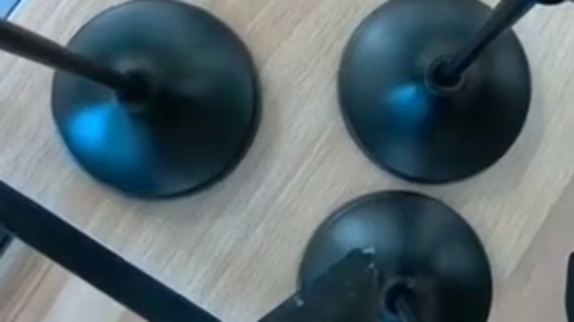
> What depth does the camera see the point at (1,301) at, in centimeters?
~38.9 centimeters
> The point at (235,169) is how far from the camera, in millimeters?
~234 millimeters
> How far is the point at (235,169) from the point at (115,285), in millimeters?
~56 millimeters
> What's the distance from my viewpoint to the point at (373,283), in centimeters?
~9.2 centimeters
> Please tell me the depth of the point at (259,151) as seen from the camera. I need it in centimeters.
~23.3 centimeters
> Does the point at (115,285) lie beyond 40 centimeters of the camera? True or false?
false
